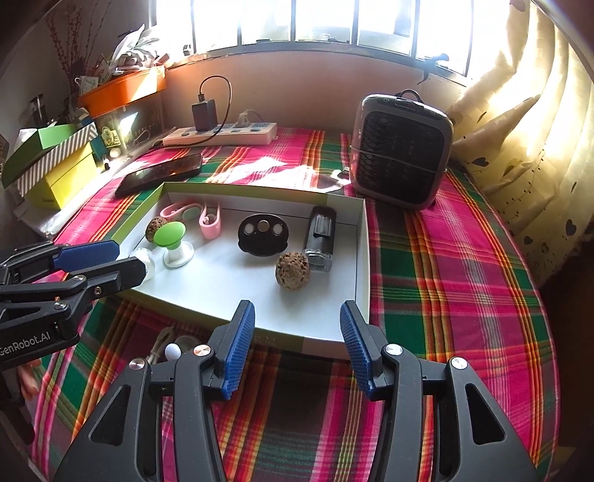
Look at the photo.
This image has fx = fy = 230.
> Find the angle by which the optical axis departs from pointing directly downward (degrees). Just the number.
45
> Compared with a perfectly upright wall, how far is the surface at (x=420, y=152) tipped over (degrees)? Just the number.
7
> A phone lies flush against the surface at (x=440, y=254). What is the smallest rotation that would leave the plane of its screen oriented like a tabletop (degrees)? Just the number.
0
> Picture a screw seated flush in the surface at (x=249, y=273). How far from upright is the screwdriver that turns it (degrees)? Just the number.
1
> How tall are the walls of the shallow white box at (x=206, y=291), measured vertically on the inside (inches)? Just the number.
1.3
